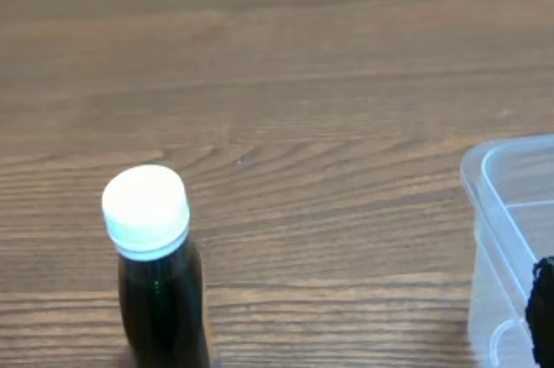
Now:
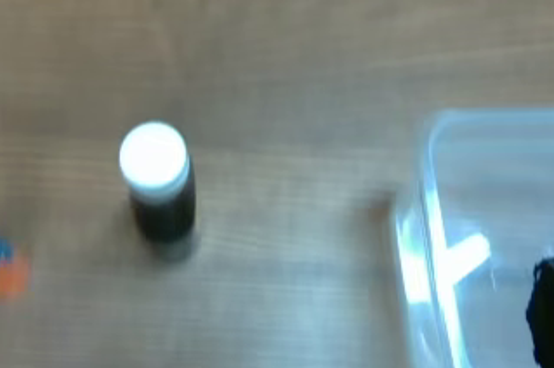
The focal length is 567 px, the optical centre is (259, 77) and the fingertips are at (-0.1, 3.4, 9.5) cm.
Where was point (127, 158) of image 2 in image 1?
[112, 202]
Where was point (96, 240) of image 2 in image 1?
out of view
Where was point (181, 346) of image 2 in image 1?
out of view
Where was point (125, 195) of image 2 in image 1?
[122, 338]
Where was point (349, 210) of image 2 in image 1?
[413, 344]
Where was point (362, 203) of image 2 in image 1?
[427, 336]
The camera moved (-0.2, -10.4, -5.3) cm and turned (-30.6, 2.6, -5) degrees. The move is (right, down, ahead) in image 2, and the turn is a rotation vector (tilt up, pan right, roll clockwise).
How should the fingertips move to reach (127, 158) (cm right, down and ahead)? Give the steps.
Match in image 1: (112, 202)
Lens distortion: small
Without the rotation = (112, 202) rotated by (30.6, -2.6, 5) degrees = (81, -125)
Shift in y = -125 − 158 = -283 px
Pixels from centre = -125 − 77 = -202 px
Depth = (focal length × move down − pixels from centre × move ahead) ÷ shift = (567 × (-10.4) − (-202) × (-5.3)) ÷ (-283) = (-5896.8 − 1070.6) ÷ (-283) = -6967.4 ÷ (-283) = 24.6 cm
Right of the camera = (x − centre x) × depth ÷ focal length = (127 − 259) × 24.6 ÷ 567 = -5.7 cm
Down from the camera = (y − centre y) × depth ÷ focal length = (158 − 77) × 24.6 ÷ 567 = 3.5 cm
Offset = (right, down, depth) − fingertips = (-5.7, 3.5, 24.6) − (-0.1, 3.4, 9.5) = (-5.6, 0.1, 15.1) cm
Between the fingers? no
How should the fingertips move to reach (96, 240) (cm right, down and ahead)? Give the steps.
Match in image 1: out of view, so can't triangulate
Depth ≈ 33.5 cm
Right of the camera = (x − centre x) × depth ÷ focal length = (96 − 259) × 33.5 ÷ 567 = -9.6 cm
Down from the camera = (y − centre y) × depth ÷ focal length = (240 − 77) × 33.5 ÷ 567 = 9.6 cm
Offset = (right, down, depth) − fingertips = (-9.6, 9.6, 33.5) − (-0.1, 3.4, 9.5) = (-9.5, 6.2, 24.0) cm
Between the fingers? no
